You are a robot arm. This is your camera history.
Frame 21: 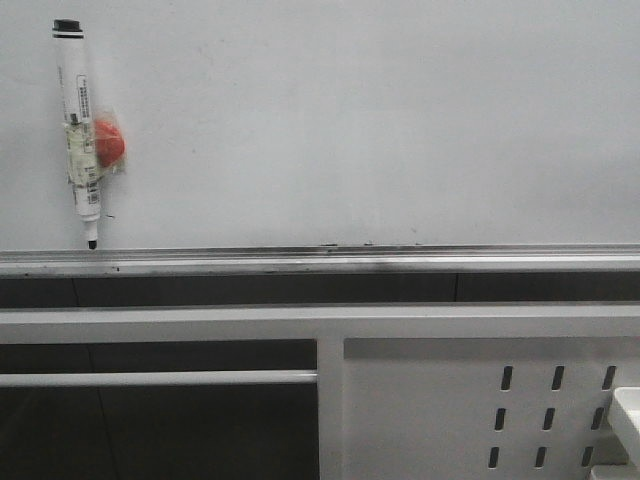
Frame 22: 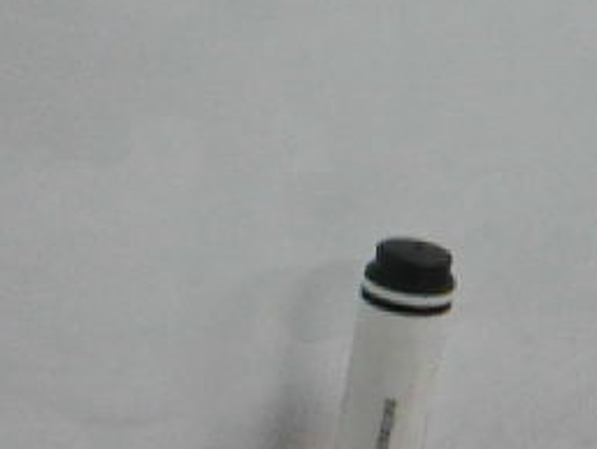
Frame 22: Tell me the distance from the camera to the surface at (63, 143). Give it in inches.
7.0 inches
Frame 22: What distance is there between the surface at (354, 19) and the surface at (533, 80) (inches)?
1.6 inches
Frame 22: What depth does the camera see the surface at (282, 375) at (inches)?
8.2 inches
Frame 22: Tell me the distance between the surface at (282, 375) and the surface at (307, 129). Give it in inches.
1.8 inches
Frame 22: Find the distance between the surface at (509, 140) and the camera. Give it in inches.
8.3 inches
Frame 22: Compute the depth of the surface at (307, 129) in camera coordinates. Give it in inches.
7.6 inches
